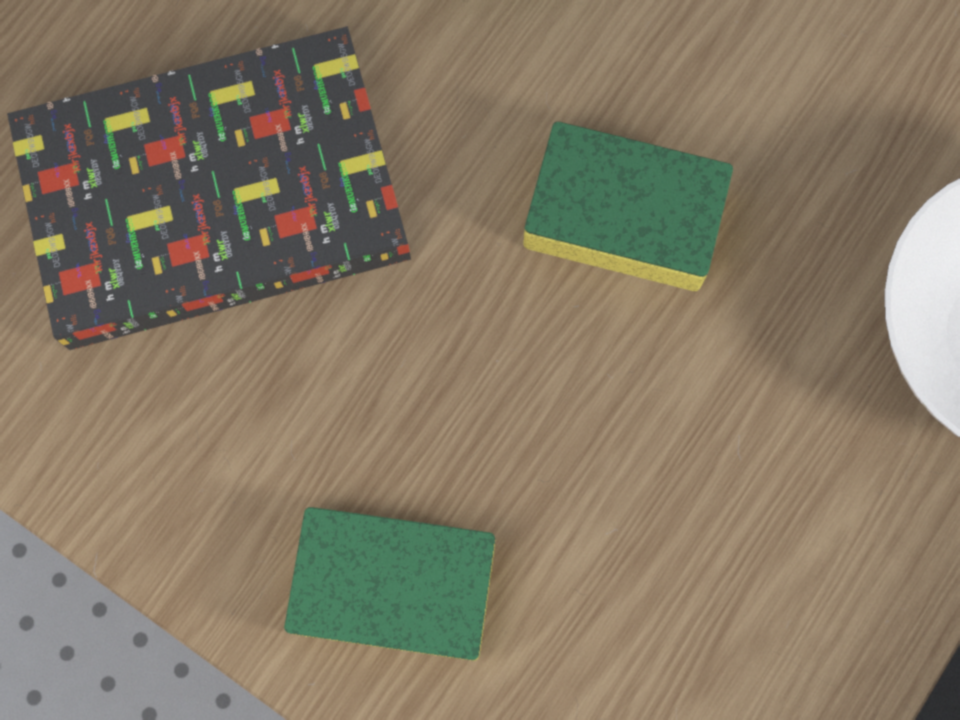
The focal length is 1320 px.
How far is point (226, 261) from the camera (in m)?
0.777
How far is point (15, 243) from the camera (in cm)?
81.4
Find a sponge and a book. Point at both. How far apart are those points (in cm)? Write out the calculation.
Sponge: pixel (390, 583), depth: about 73.7 cm
Book: pixel (205, 188), depth: about 78.8 cm
Gap in the image plane: about 25.4 cm
Depth gap = 78.8 - 73.7 = 5.1 cm
Total distance = sqrt(gap in the image plane^2 + depth gap^2) = sqrt(25.4^2 + 5.1^2) = 25.9 cm
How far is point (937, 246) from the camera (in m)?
0.784
